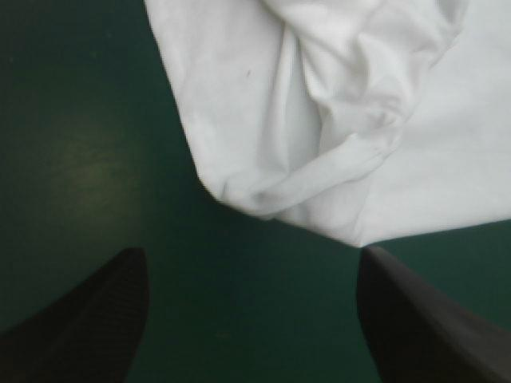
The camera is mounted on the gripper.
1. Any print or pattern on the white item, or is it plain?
It looks plain white, with just folds and creases and a few tiny faint specks.
2. How much approach distance remains between the fingertips and the ridge at (x=343, y=156) in mm? A rough figure will do.
Approximately 99mm.
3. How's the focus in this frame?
Soft and a bit blurry
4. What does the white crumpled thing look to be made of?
Thin, soft fabric or tissue
5. What left-right shift would put the TCP in line with the ridge at (x=343, y=156) in mm? A rough figure will do.
Right 48mm.
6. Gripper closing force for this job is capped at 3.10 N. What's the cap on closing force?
3.10 N
